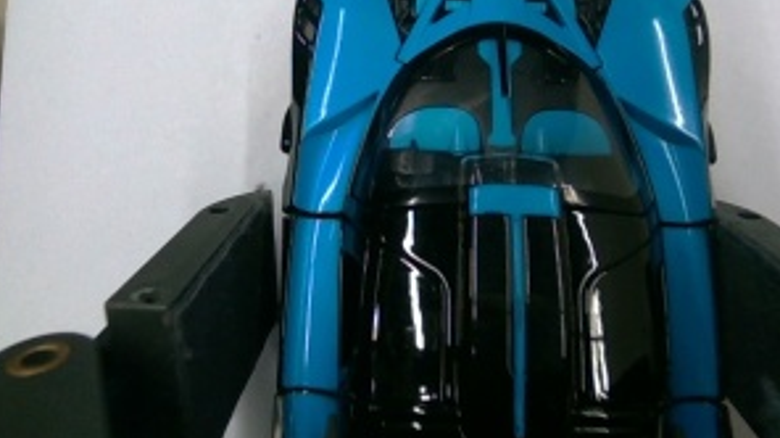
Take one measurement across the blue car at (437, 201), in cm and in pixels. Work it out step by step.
Real size ≈ 5.8 cm
Edges: (283, 201), (710, 201)
Size in the image = 710 - 283 = 427 px
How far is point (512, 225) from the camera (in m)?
0.07
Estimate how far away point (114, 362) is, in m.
0.06
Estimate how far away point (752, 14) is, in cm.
12.2
